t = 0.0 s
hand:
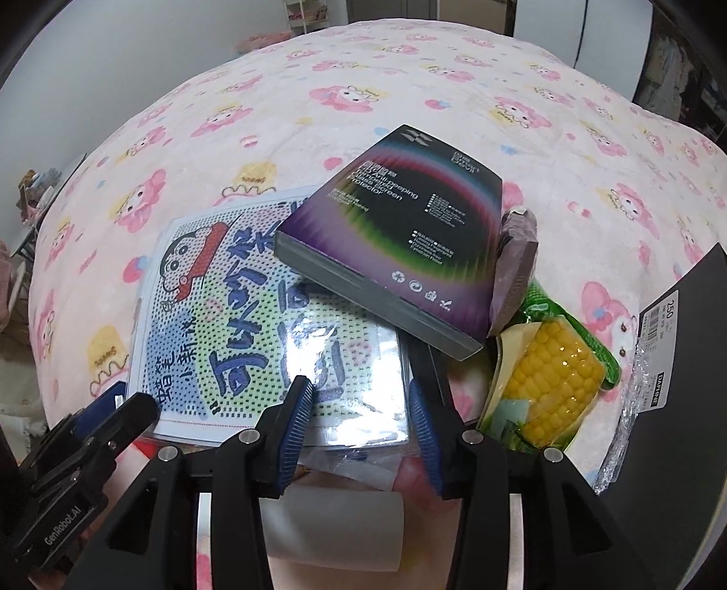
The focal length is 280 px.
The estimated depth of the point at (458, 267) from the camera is 0.132 meters.
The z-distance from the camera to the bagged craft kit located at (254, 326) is 0.140 meters.
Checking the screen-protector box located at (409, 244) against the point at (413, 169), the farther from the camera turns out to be the point at (413, 169).
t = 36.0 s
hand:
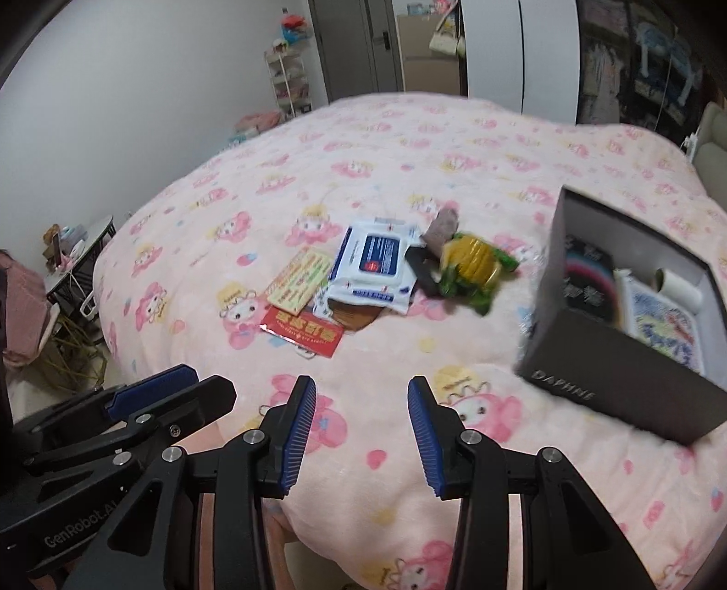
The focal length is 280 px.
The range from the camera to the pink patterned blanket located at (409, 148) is 0.632 meters.
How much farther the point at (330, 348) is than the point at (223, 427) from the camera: 0.059 meters.
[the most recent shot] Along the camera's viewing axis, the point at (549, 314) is 0.200 meters out.
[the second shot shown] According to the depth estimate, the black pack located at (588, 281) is 0.258 meters from the camera.
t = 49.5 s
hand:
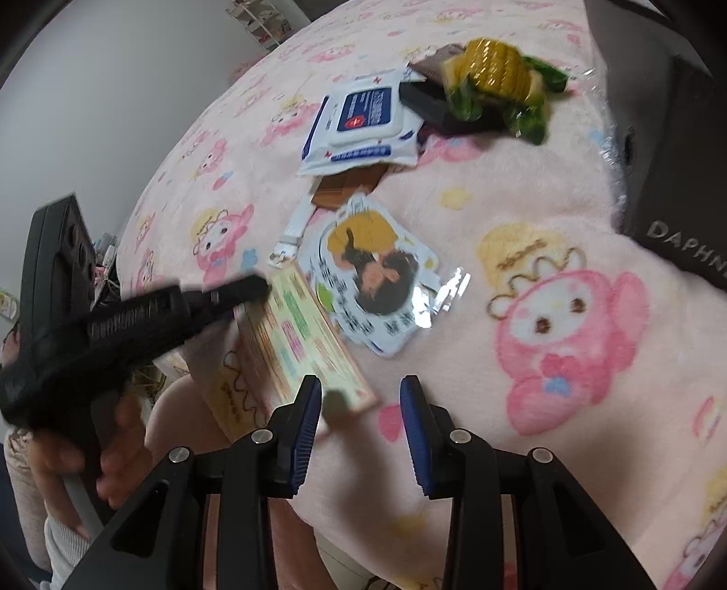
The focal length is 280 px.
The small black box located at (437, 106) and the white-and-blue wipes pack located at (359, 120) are 0.068 meters apart.
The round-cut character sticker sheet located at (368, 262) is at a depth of 0.155 meters.
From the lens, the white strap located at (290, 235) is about 0.199 meters away.
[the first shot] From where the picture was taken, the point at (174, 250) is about 0.171 meters away.
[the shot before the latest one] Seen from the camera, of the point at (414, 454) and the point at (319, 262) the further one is the point at (319, 262).
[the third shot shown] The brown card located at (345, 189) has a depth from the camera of 0.196 meters.
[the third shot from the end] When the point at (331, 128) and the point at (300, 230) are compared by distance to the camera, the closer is the point at (300, 230).
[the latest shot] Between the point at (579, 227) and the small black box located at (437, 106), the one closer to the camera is the point at (579, 227).
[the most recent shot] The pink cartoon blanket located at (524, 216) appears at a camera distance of 0.124 meters.
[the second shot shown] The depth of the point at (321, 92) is 2.398 meters.
